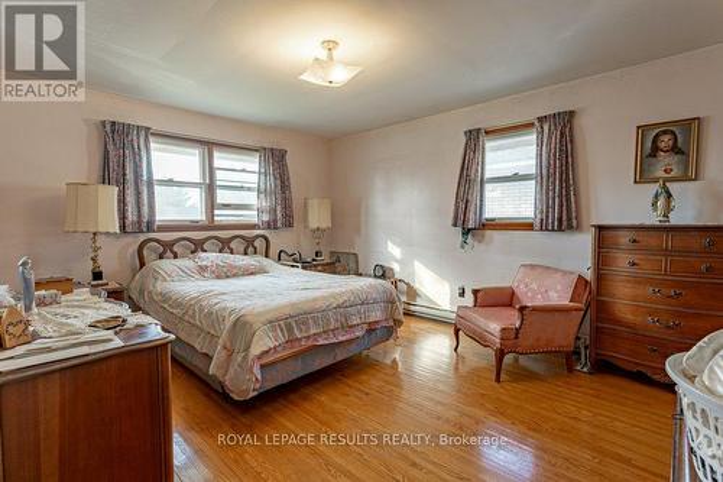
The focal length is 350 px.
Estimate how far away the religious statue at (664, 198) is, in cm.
269.3
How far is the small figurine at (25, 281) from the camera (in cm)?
153.1
